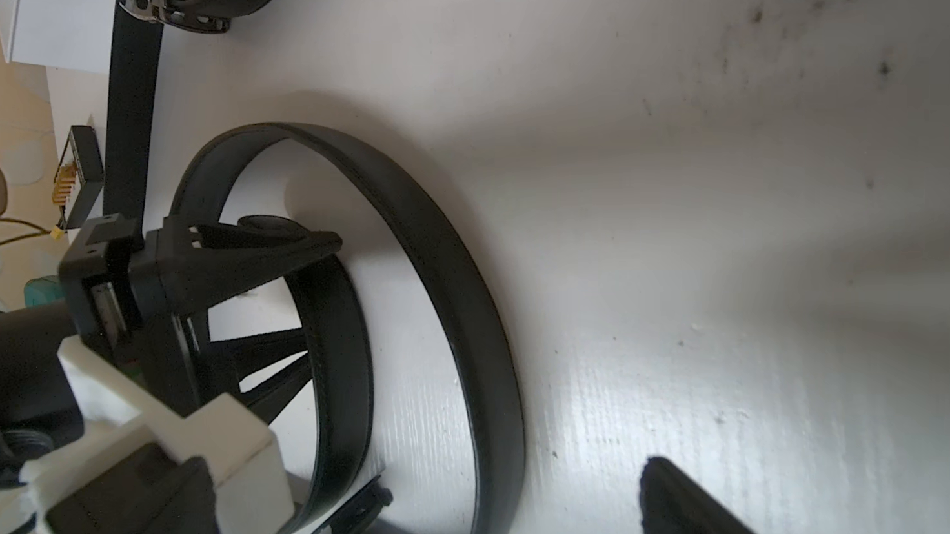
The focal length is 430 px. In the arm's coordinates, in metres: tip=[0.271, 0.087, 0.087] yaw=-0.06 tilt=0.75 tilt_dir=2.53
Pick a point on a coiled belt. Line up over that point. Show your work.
Coiled belt: pixel (494, 374)
Spot straight below the gripper: (559, 368)
Error right in the picture: about -0.021 m
Error up in the picture: about -0.003 m
Picture right, in the arm's axes = (cos(yaw), sin(yaw)) = (cos(-0.06), sin(-0.06)) = (0.998, -0.060)
Picture up, in the arm's axes = (-sin(yaw), cos(yaw)) = (0.060, 0.998)
Move = error right * picture right + error up * picture up = -0.021 * (0.998, -0.060) + (-0.003) * (0.060, 0.998) = (-0.021, -0.002) m
New position = tip + move = (0.271, 0.087) + (-0.021, -0.002) = (0.250, 0.085) m
Length of the move = sqrt((-0.021)^2 + (-0.002)^2) = 0.021 m
Lined up to begin with (within 0.02 m)? 0.021 >= 0.02, so no
